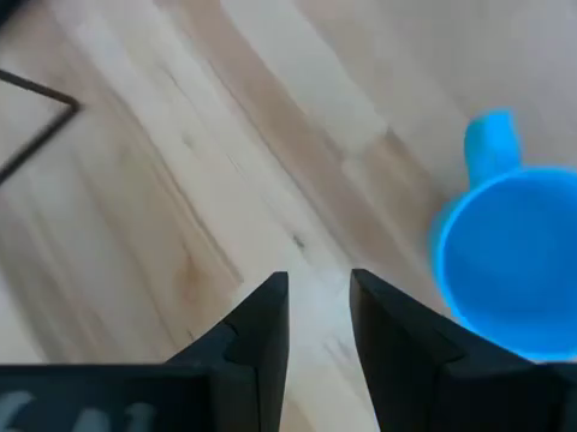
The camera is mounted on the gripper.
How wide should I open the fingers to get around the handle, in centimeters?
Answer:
2.7
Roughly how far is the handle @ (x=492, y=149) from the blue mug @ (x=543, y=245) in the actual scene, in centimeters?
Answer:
10.0
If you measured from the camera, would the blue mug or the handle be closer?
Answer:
handle
